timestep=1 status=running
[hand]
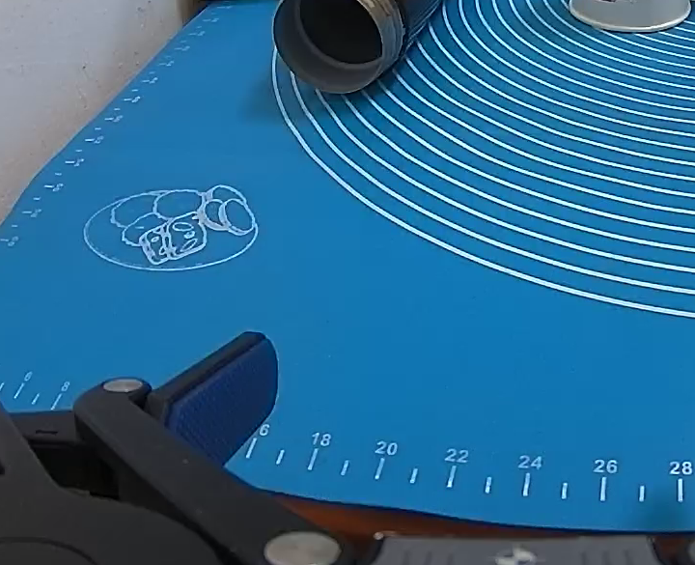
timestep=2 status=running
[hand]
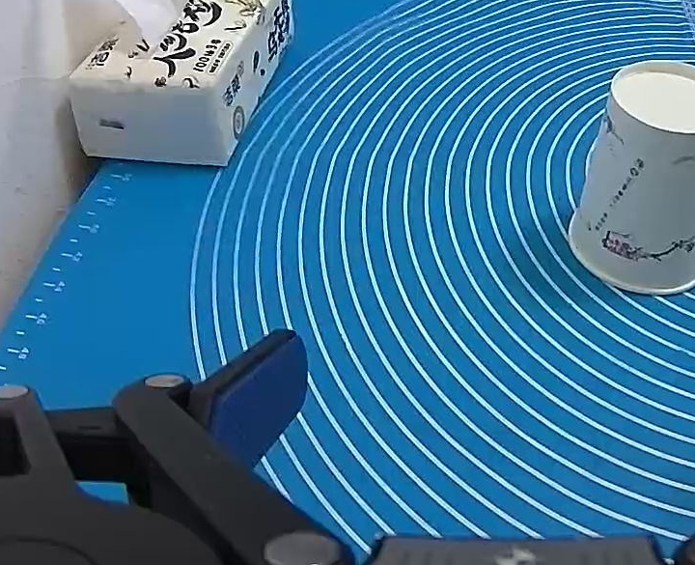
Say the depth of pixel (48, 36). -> roughly 33.9 cm
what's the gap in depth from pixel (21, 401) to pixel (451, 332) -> roughly 18.5 cm
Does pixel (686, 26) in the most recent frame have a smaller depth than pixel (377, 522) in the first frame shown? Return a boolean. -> false
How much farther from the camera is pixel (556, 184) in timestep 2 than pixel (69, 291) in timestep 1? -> 5.9 cm
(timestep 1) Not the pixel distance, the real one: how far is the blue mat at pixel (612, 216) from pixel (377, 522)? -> roughly 13.6 cm
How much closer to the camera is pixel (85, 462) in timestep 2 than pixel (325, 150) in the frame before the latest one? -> 21.1 cm
